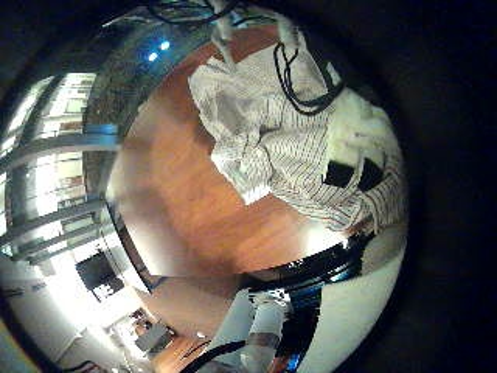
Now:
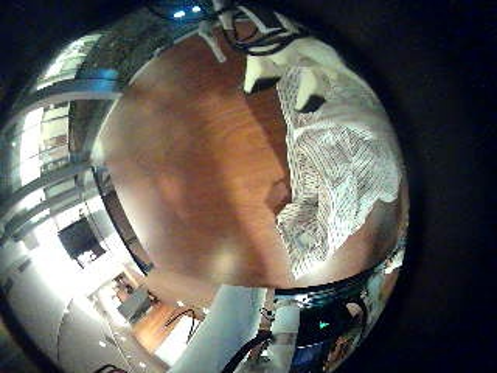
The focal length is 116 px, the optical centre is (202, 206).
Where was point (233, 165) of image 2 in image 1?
[167, 186]
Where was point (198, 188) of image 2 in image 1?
[157, 203]
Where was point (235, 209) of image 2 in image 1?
[174, 210]
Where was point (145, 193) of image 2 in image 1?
[137, 213]
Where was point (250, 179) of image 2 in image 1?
[175, 191]
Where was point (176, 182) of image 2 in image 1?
[149, 202]
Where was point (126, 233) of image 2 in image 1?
[141, 267]
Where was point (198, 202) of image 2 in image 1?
[159, 212]
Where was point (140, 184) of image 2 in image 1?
[134, 208]
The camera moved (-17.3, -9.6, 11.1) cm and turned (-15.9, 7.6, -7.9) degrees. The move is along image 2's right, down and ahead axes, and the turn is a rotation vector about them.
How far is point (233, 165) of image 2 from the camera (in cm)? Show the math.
Match in image 1: (167, 186)
Lens distortion: small
Without the rotation = (167, 186) rotated by (15.9, -7.6, 7.9) degrees = (151, 141)
Disparity in x = 151 - 233 = -82 px
Pixels from centre = 151 - 202 = -51 px
Depth = (focal length * move right - pixels from centre * move ahead) / disparity = (116 * (-17.3) - (-51) * 11.1) / (-82) = (-2006.8 - (-566.1)) / (-82) = -1440.7 / (-82) = 17.6 cm
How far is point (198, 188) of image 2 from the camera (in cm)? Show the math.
Match in image 1: (157, 203)
Lens distortion: small
Without the rotation = (157, 203) rotated by (15.9, -7.6, 7.9) degrees = (138, 160)
Disparity in x = 138 - 198 = -60 px
Pixels from centre = 138 - 202 = -64 px
Depth = (focal length * move right - pixels from centre * move ahead) / disparity = (116 * (-17.3) - (-64) * 11.1) / (-60) = (-2006.8 - (-710.4)) / (-60) = -1296.4 / (-60) = 21.6 cm
